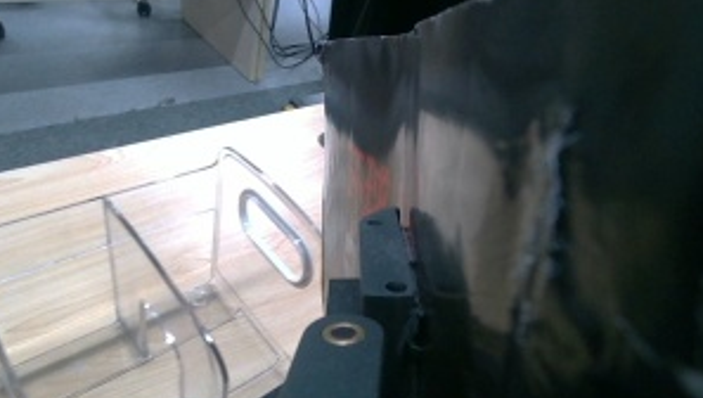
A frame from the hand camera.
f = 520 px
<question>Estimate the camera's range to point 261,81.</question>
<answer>Roughly 1.96 meters</answer>
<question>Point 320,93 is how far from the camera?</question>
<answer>Roughly 1.99 meters</answer>
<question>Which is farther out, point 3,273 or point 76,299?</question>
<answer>Point 76,299</answer>
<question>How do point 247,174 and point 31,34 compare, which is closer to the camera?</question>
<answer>Point 247,174</answer>
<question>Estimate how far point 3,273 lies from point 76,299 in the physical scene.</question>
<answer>Roughly 0.10 meters</answer>
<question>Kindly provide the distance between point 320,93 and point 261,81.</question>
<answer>Roughly 0.23 meters</answer>
